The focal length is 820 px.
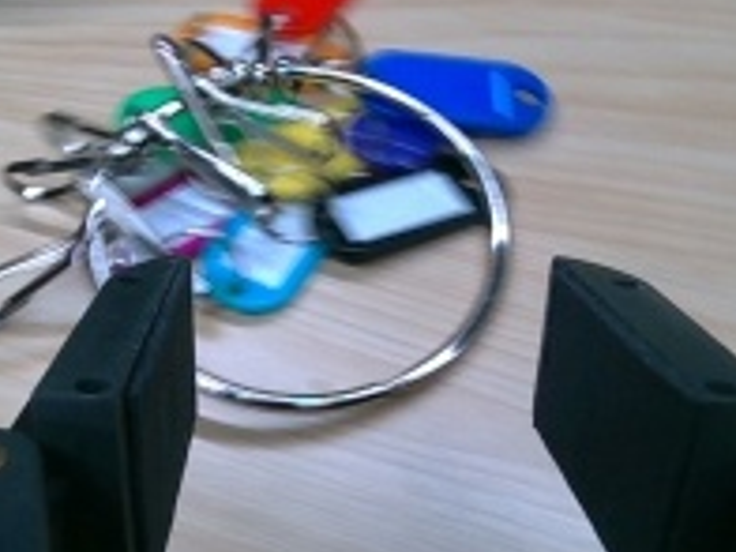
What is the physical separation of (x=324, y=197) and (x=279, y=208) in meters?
0.010

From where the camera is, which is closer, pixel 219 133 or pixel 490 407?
pixel 490 407

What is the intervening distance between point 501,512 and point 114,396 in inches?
3.61

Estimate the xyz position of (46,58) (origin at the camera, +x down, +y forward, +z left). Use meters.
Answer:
(-0.062, 0.225, 0.091)

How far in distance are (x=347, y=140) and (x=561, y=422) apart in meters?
0.106

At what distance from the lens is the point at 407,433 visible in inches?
6.04

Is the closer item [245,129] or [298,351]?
[298,351]

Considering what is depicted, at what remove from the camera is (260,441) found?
0.498 ft

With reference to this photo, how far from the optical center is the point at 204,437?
152mm

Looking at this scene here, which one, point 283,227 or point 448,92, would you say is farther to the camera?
point 448,92

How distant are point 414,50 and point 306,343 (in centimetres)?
9.9

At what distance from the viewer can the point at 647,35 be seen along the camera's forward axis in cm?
22.9

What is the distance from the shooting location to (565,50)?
0.225 meters

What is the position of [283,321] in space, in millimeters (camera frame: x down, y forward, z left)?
(9, 168, 18)

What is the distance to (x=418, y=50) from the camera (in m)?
0.225

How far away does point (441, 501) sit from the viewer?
14.5 cm

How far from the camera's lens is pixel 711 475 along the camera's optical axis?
76 mm

